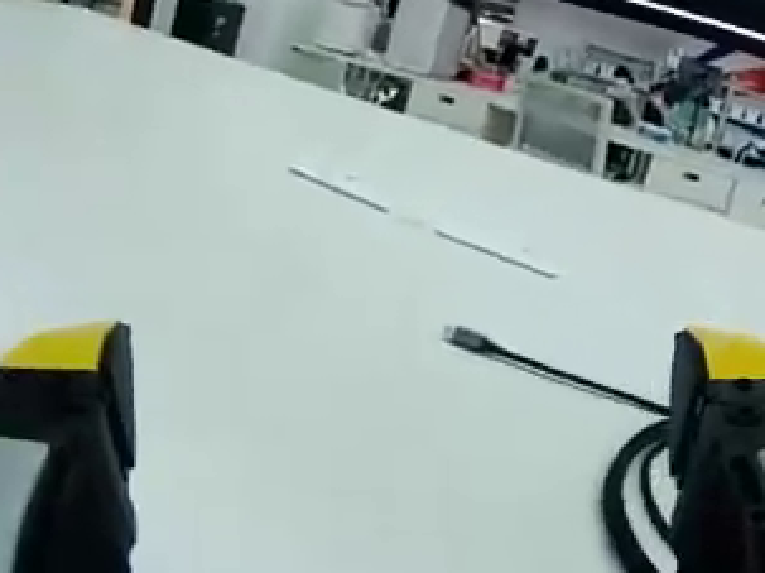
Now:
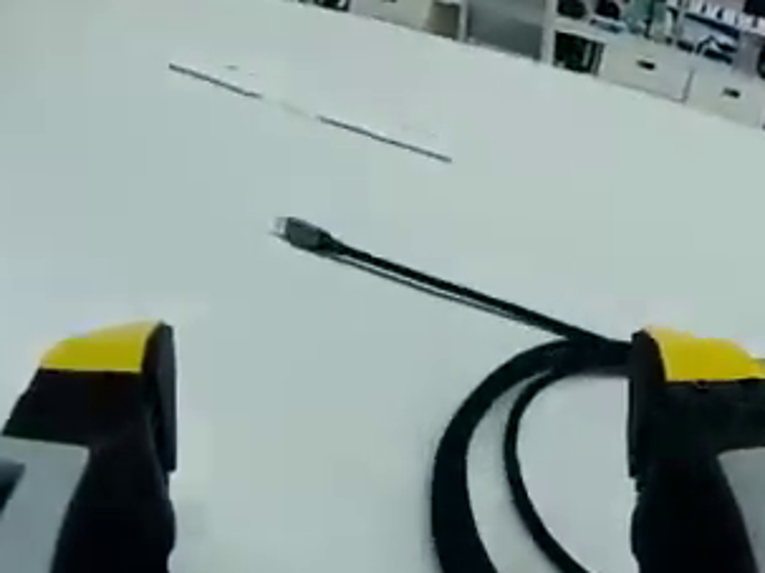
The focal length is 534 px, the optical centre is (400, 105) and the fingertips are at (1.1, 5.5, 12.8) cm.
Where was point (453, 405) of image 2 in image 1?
[601, 478]
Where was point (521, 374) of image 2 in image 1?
[640, 446]
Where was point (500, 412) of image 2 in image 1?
[635, 477]
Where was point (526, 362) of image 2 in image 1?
[643, 437]
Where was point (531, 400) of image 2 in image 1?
[650, 464]
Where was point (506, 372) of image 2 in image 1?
[630, 446]
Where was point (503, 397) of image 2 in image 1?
[632, 465]
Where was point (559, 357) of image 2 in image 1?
[668, 433]
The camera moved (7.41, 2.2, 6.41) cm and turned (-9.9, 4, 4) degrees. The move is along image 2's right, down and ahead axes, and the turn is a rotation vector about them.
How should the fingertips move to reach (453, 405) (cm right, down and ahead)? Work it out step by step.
In image 1: (601, 478)
Lens distortion: too large to triangulate
Depth ≈ 16.4 cm
Right of the camera ≈ 1.8 cm
Down from the camera ≈ 10.5 cm
Offset = (right, down, depth) - fingertips = (1.8, 10.5, 16.4) - (1.1, 5.5, 12.8) = (0.7, 5.0, 3.6) cm
Between the fingers? no
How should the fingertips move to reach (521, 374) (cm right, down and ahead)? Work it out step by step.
In image 1: (640, 446)
Lens distortion: too large to triangulate
Depth ≈ 17.7 cm
Right of the camera ≈ 4.5 cm
Down from the camera ≈ 10.1 cm
Offset = (right, down, depth) - fingertips = (4.5, 10.1, 17.7) - (1.1, 5.5, 12.8) = (3.4, 4.6, 4.9) cm
Between the fingers? no
